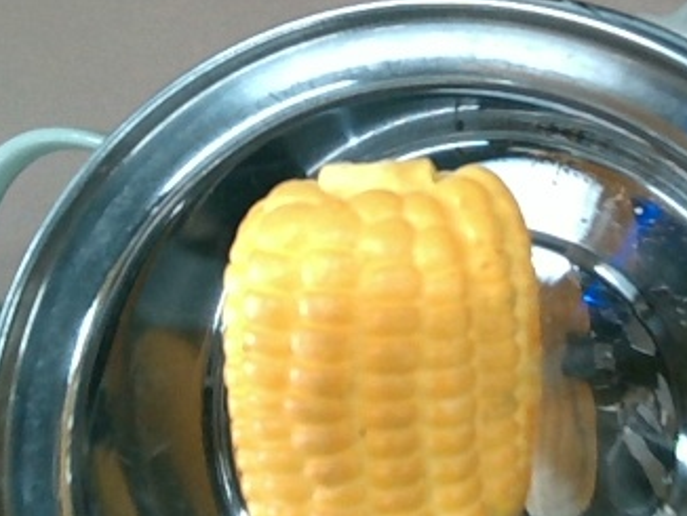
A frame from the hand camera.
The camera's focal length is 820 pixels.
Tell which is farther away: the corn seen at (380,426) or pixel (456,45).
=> pixel (456,45)
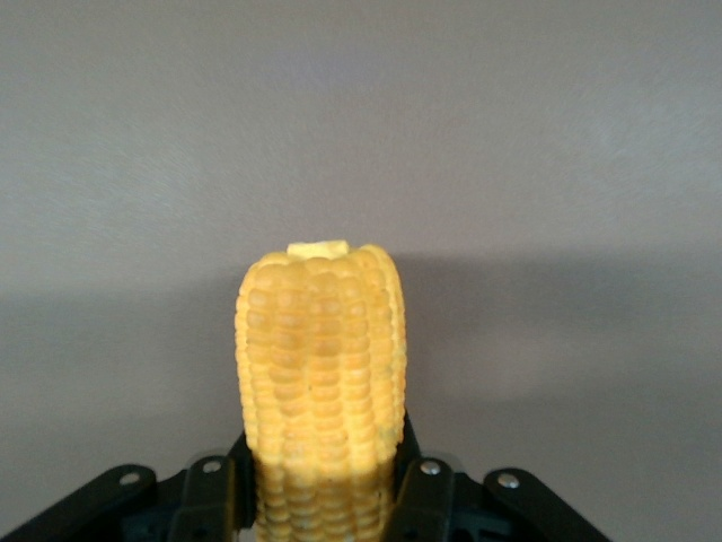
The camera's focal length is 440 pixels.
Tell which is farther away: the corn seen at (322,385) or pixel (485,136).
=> pixel (485,136)
